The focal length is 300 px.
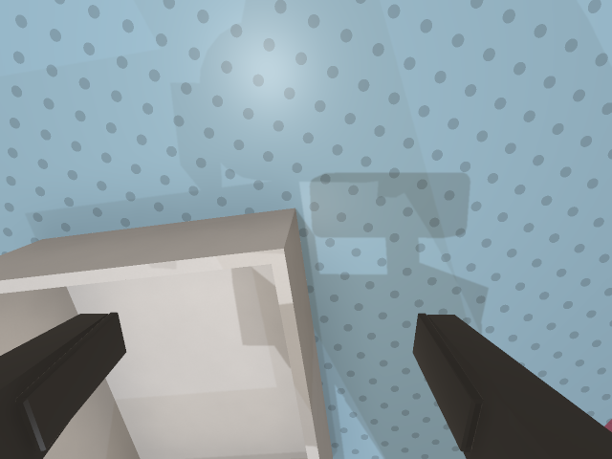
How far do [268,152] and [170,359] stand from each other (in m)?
0.15

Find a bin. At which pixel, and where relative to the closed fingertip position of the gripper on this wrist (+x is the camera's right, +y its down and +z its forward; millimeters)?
(183, 338), offset (-70, 43, 112)

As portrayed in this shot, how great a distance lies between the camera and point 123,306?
0.616 ft

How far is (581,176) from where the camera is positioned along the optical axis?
0.16 metres

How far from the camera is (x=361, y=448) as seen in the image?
222 mm

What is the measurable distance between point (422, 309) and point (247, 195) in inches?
4.98

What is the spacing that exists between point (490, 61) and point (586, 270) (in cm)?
13.1

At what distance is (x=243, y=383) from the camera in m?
0.20

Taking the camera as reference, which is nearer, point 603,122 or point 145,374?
point 603,122

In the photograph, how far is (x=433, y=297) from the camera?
181 mm

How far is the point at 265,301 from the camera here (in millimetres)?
183

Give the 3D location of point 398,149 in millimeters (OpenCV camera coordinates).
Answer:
(48, -42, 155)

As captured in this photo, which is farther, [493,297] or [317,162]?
[493,297]

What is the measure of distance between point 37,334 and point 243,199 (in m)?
0.14

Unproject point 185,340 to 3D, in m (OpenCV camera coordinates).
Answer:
(-0.079, 0.073, 0.194)

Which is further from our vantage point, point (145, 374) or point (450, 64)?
point (145, 374)

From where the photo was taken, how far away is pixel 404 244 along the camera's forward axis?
0.561ft

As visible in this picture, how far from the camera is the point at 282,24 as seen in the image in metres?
0.14
